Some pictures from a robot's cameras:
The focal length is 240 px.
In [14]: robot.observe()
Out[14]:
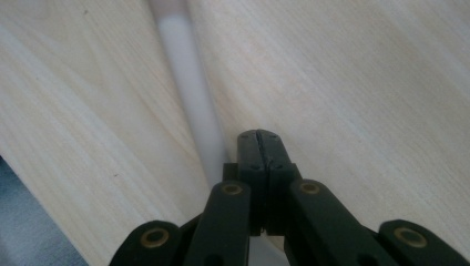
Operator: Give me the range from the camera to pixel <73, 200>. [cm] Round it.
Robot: 12 cm.
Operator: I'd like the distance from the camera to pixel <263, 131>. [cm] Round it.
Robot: 12 cm.
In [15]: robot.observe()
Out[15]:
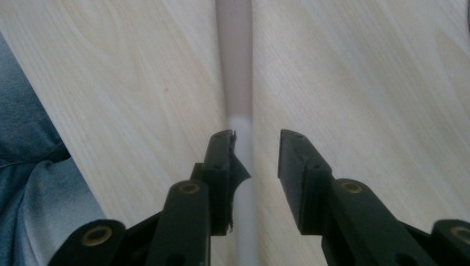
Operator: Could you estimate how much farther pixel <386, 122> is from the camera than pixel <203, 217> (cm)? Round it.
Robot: 10 cm.
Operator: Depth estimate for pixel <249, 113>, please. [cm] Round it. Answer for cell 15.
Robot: 16 cm.
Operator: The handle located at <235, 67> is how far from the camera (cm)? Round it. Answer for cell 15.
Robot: 16 cm.
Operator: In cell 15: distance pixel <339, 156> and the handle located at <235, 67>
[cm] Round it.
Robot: 9 cm.
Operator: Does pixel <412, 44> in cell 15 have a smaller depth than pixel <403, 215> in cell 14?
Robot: Nope.
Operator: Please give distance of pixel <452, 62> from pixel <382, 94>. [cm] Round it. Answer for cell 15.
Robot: 5 cm.
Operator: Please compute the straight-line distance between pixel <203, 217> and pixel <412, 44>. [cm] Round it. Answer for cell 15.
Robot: 18 cm.
